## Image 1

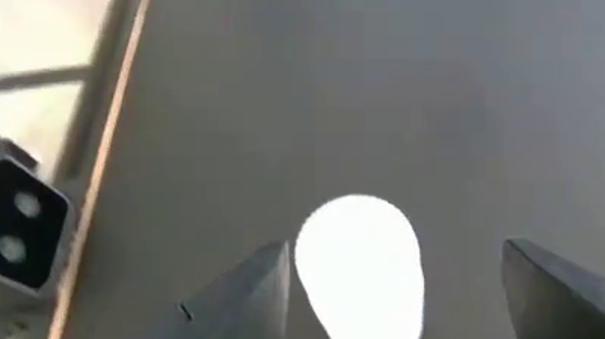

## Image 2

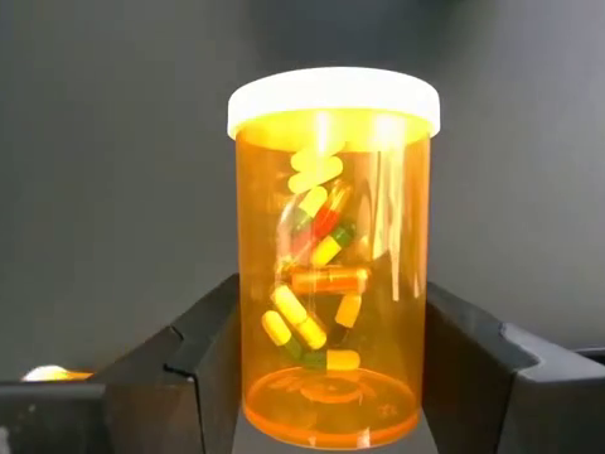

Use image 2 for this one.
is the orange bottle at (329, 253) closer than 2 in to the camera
No
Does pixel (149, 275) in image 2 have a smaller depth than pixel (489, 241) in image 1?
No
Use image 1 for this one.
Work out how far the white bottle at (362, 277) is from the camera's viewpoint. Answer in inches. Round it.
5
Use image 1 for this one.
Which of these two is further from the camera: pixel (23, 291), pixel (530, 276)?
pixel (23, 291)
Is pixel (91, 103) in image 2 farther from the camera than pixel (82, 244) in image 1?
Yes
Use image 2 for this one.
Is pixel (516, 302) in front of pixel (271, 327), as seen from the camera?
No
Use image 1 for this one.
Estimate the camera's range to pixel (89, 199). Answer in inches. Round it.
9
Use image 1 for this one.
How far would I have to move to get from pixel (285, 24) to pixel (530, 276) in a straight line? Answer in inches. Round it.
9
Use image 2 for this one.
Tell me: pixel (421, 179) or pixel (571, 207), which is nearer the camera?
pixel (421, 179)
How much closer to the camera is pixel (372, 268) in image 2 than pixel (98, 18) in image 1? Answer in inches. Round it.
9
